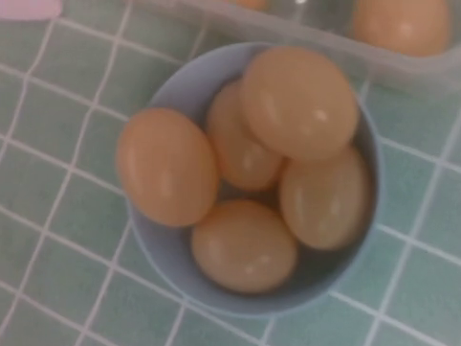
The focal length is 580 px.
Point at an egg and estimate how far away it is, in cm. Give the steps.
Position in the image: (165, 163)
Edge pixels: (150, 108), (182, 226)
Apparent size = √((182 - 150)² + (226 - 108)²) = 122 px
True size ≈ 5.3 cm
Depth = focal length × true size / apparent size = 580 × 5.3 / 122 = 25.2 cm
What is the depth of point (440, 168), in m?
0.277
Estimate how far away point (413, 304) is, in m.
0.277
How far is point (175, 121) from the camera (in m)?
0.249
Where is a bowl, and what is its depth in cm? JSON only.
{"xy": [188, 91], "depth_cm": 27.5}
